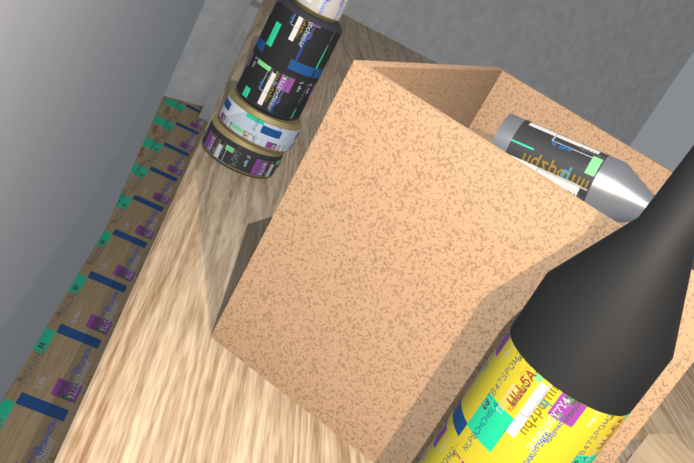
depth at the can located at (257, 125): 33.8 inches
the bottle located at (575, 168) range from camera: 27.7 inches
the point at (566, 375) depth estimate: 16.3 inches
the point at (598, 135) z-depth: 32.4 inches
